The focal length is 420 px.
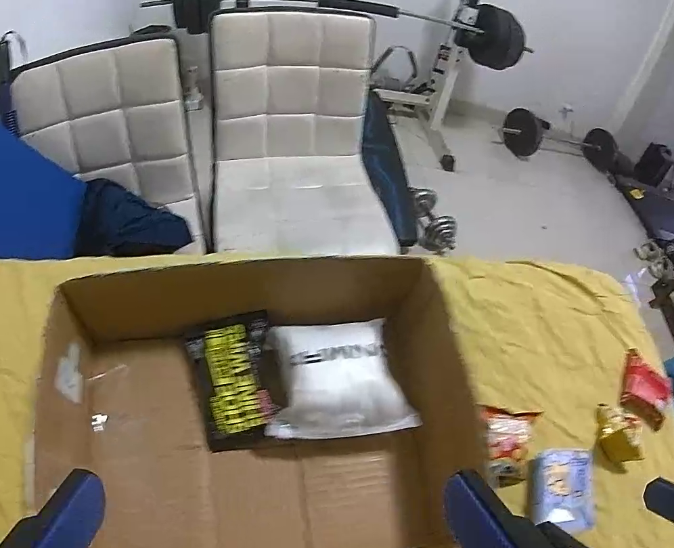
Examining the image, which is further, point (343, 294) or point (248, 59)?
point (248, 59)

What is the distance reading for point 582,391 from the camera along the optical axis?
1.536 feet

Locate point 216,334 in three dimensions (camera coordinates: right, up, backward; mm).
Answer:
(-114, -56, -379)

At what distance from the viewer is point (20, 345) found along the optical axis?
0.361 metres

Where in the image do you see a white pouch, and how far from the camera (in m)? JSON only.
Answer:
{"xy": [338, 382], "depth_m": 0.341}

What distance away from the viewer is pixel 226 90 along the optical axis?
93.7 cm

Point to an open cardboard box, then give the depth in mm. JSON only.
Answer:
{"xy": [453, 358], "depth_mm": 338}

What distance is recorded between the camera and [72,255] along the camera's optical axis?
28.57 inches

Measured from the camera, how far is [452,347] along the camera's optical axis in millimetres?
342

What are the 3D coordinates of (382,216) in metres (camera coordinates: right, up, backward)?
(0.116, 0.145, -1.033)

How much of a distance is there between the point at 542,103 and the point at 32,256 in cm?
281.9

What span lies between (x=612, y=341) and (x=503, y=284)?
0.680ft

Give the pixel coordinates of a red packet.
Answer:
(645, 385)

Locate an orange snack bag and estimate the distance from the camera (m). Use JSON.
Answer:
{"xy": [507, 433], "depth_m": 0.371}

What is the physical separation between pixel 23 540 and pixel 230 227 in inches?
35.60

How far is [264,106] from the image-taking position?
1.004 meters

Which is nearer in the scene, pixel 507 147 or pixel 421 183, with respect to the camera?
pixel 421 183

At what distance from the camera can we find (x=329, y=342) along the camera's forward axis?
14.30 inches

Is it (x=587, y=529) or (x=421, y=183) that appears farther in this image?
(x=421, y=183)

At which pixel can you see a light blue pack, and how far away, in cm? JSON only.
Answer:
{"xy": [564, 483], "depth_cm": 36.3}

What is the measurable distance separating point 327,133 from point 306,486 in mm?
961

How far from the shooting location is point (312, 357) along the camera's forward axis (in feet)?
1.149

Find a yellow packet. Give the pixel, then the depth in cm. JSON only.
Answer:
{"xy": [622, 439], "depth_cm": 39.3}
